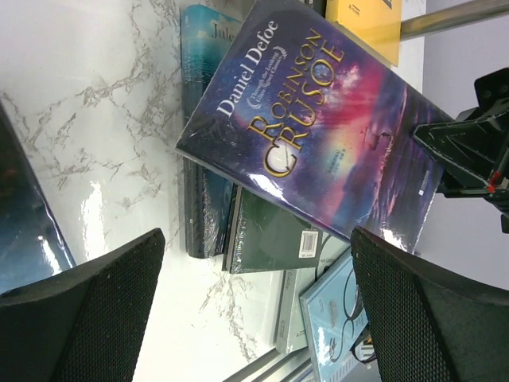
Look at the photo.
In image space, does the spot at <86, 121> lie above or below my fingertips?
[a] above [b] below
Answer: a
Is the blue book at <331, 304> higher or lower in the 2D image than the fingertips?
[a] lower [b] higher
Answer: a
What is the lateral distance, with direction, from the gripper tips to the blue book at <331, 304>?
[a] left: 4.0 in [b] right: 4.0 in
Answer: b
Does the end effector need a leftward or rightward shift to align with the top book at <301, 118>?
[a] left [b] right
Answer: b
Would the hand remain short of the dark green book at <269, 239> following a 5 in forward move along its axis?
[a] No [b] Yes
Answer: a
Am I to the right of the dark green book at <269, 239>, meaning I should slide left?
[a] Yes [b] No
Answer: b
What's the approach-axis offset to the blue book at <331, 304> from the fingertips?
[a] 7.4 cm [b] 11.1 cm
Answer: a
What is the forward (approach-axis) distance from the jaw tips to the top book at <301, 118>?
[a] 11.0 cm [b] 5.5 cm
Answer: a
